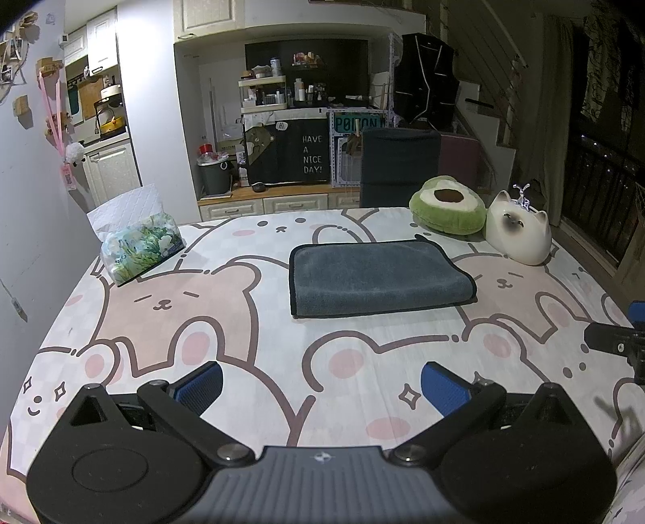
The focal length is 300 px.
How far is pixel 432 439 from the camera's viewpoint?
0.211 ft

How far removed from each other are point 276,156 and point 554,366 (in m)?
2.111

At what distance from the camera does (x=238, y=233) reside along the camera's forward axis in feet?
2.092

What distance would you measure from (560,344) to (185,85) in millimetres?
2385

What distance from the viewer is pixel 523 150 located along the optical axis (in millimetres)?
2276

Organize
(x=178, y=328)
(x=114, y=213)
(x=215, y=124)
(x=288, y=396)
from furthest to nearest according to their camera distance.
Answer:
1. (x=215, y=124)
2. (x=114, y=213)
3. (x=178, y=328)
4. (x=288, y=396)

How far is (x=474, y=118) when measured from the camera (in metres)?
1.771

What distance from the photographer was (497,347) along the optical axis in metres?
0.381

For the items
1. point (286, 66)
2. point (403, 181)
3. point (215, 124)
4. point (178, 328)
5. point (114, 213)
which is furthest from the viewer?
point (215, 124)

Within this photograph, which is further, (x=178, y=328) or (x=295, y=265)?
(x=295, y=265)

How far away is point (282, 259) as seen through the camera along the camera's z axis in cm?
55.5

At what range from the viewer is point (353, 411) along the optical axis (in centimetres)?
32.3

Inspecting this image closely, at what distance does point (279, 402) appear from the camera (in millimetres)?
334

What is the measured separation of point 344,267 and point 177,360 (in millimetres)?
305

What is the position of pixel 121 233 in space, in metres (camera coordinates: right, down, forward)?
(-0.393, -0.120, 0.491)

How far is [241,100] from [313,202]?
970mm

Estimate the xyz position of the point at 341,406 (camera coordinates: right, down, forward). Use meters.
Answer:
(0.023, 0.128, 0.329)

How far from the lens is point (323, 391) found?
0.346 meters

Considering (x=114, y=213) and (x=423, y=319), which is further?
(x=114, y=213)

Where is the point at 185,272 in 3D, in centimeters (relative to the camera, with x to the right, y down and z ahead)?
(-25.9, -4.3, 53.4)

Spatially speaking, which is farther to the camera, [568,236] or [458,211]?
[568,236]

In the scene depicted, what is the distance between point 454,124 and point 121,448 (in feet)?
7.887

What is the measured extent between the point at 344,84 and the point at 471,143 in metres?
1.074
